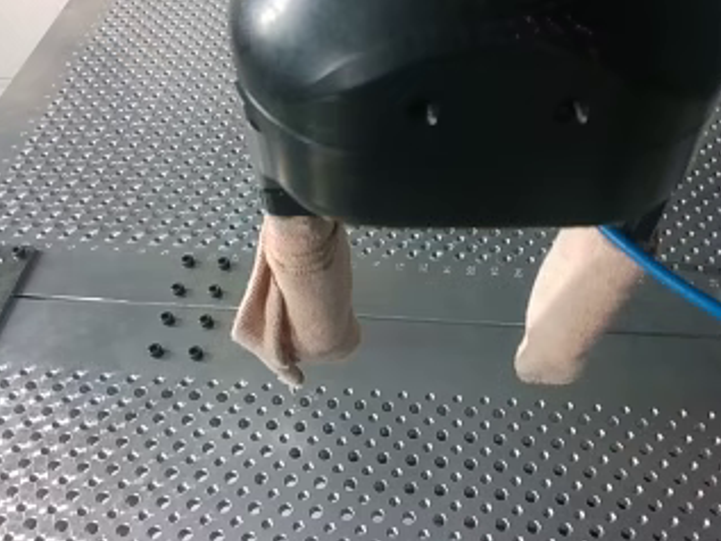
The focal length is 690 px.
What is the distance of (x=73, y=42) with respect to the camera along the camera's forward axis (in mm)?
823

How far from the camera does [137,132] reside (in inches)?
28.05

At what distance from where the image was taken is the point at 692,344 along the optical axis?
0.52 meters

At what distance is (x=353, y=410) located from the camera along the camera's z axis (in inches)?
19.53

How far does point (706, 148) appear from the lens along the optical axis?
0.67 metres

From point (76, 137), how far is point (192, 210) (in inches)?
6.57

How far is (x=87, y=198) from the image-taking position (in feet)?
2.14

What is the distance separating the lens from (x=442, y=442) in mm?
477

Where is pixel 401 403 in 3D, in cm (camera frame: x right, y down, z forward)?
(3.0, 9.7, 49.8)

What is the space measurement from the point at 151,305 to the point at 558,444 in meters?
0.33

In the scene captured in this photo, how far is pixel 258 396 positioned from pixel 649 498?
0.917 ft

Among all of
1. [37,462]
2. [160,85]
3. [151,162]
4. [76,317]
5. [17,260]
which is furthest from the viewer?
[160,85]

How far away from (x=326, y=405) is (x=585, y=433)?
18.6 centimetres

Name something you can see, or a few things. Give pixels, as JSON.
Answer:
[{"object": "blue cable", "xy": [713, 305]}]

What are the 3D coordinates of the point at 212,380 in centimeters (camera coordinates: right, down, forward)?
(-10.9, 8.2, 51.9)

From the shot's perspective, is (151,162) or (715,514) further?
(151,162)

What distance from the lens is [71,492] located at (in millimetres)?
467

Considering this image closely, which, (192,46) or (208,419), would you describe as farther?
(192,46)
